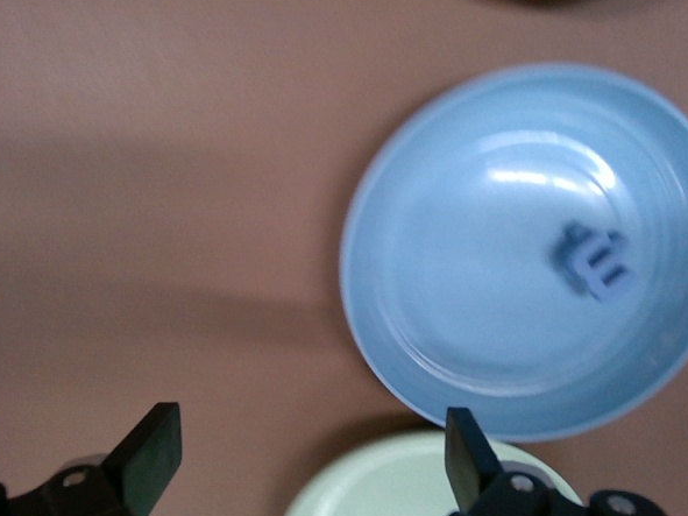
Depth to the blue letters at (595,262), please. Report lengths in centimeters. 24.4 cm
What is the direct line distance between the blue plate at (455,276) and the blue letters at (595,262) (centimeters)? 7.5 cm
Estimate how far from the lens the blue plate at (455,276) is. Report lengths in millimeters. 251 mm
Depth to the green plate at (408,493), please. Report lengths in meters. 0.287 m
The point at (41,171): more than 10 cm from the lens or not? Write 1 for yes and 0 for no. 1
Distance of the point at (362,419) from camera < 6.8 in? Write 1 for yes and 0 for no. 0
